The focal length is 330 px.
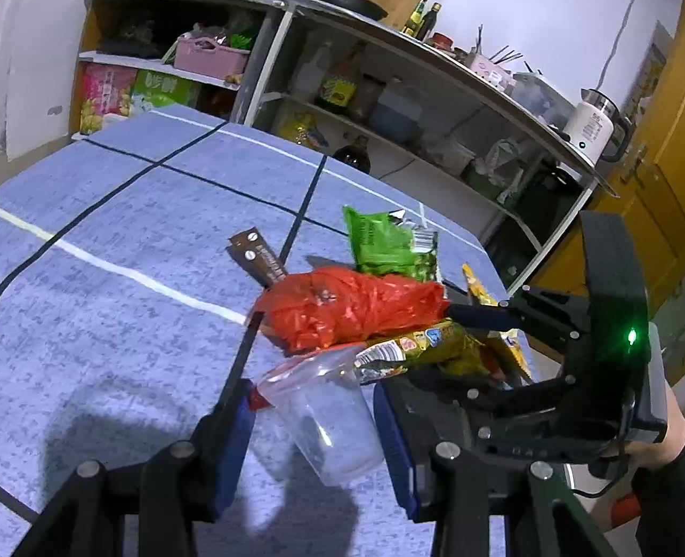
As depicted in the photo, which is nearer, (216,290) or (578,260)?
(216,290)

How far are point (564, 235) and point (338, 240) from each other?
3.586 ft

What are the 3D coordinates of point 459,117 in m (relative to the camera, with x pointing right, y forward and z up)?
(0.476, 1.145, 0.645)

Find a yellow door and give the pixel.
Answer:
(681, 149)

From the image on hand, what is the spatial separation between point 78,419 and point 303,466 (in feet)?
0.373

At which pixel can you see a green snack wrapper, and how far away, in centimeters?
[387, 245], 22.7 centimeters

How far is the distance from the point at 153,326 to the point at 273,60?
84.3 centimetres

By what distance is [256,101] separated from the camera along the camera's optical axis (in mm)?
802

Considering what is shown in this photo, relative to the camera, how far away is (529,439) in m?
0.137

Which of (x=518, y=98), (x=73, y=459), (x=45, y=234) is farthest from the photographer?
(x=518, y=98)

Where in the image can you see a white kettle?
[595, 127]

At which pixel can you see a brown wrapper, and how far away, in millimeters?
(259,261), 230 millimeters

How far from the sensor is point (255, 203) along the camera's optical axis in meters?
0.304

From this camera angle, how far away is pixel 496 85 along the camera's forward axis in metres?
0.848

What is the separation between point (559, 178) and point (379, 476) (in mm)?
1437

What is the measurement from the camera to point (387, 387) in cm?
10.9

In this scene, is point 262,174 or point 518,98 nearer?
point 262,174

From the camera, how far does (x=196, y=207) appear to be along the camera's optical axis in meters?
0.261

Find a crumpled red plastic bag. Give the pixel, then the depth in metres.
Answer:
(350, 309), 0.189 metres

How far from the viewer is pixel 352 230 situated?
231 mm

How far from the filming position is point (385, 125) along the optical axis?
1061 mm

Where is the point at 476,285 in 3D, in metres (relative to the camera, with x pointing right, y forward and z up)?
(0.138, 0.319, -0.006)

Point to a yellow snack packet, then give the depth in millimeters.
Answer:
(425, 351), 207 millimeters
